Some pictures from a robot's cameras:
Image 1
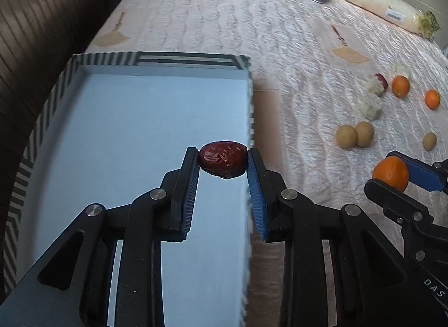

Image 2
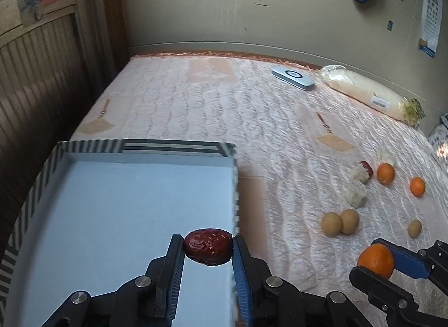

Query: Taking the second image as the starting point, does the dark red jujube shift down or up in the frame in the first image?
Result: up
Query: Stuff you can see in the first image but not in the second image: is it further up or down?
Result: down
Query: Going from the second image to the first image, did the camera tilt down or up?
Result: down
